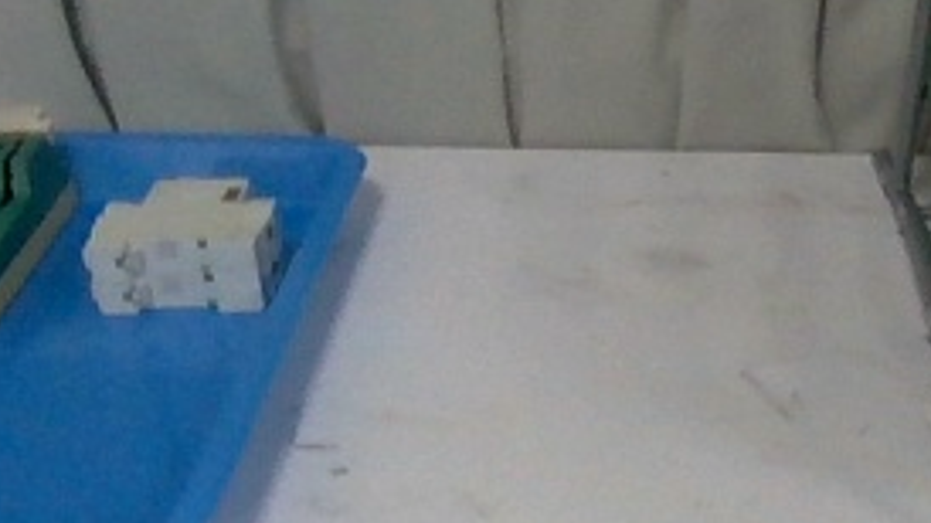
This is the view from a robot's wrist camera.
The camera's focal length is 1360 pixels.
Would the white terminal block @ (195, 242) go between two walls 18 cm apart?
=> yes
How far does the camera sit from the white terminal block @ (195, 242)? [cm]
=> 61.0 cm
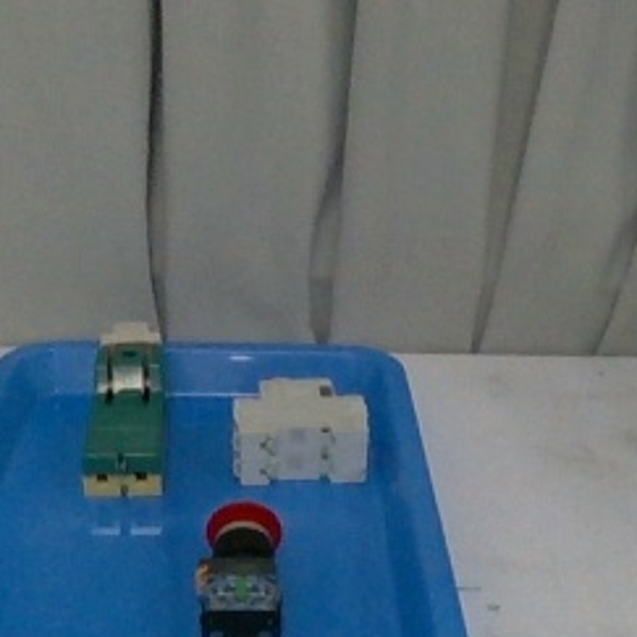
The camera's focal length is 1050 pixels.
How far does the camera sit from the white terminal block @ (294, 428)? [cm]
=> 59.5 cm
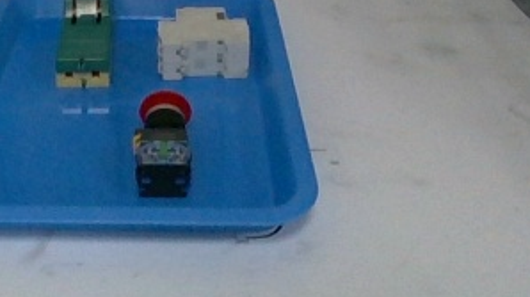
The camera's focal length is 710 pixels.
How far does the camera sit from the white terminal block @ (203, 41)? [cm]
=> 59.5 cm
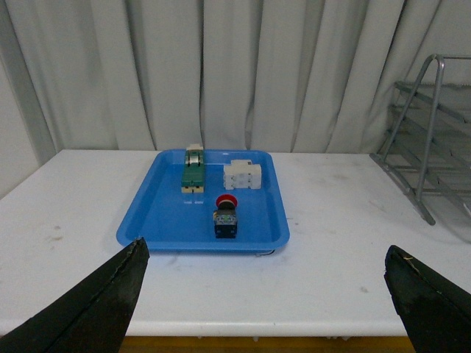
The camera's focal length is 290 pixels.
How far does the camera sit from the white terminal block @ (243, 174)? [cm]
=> 59.5 cm
